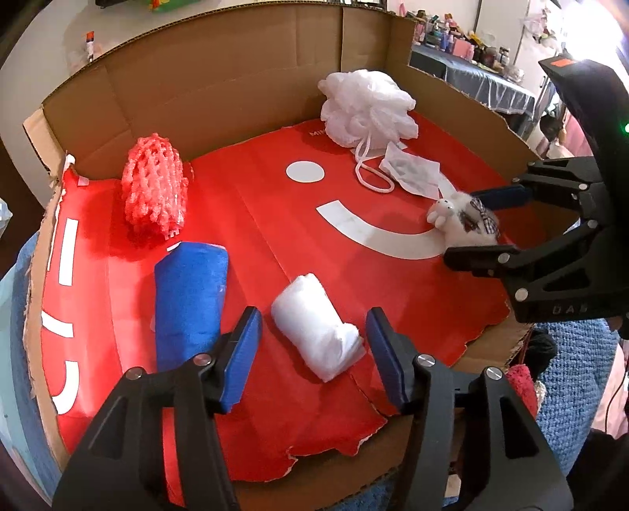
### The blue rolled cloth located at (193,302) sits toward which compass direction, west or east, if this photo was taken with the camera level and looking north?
West

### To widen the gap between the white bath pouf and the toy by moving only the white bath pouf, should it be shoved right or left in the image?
Left

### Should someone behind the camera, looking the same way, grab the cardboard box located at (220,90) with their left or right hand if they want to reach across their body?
Right

